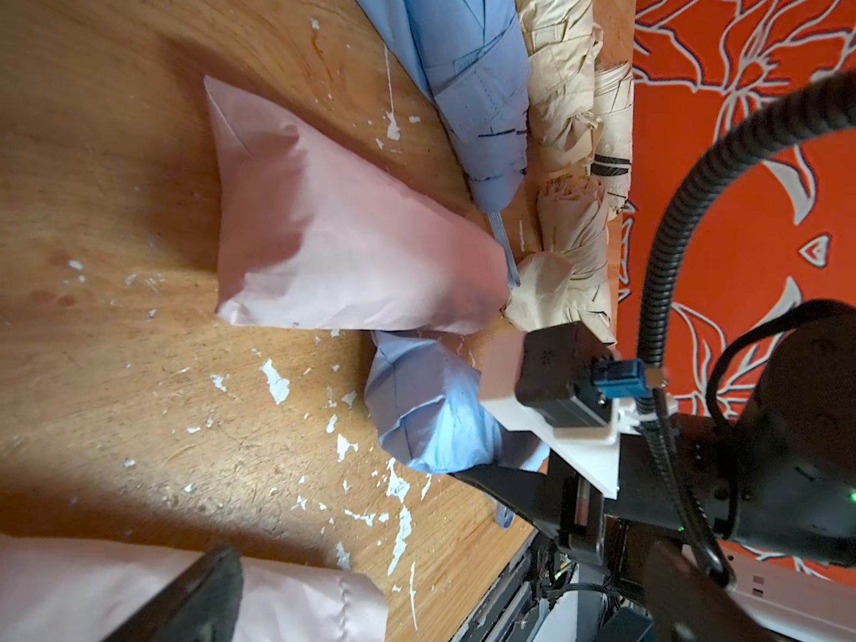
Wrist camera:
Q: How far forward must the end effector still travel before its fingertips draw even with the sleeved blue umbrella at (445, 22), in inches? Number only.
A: 7.3
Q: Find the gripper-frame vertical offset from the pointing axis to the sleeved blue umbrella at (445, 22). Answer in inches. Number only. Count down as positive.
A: -4.9
